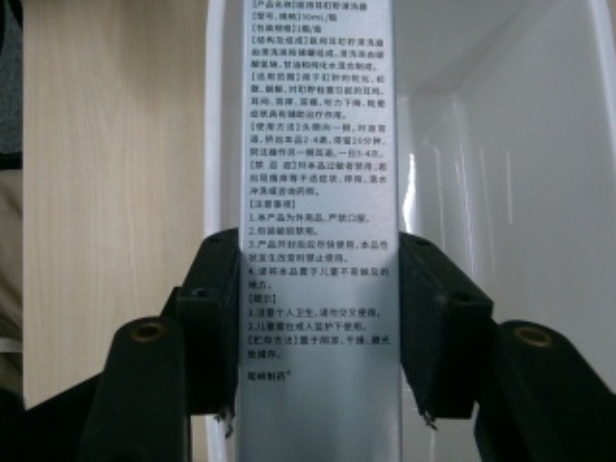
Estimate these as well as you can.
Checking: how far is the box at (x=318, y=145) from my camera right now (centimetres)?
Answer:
roughly 9.6 centimetres
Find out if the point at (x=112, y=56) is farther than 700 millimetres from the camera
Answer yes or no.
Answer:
no
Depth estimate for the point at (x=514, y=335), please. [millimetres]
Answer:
roughly 72 millimetres
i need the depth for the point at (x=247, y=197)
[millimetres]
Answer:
roughly 93 millimetres
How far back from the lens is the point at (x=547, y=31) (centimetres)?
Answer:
roughly 22.4 centimetres
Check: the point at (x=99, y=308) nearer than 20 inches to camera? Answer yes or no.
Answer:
yes
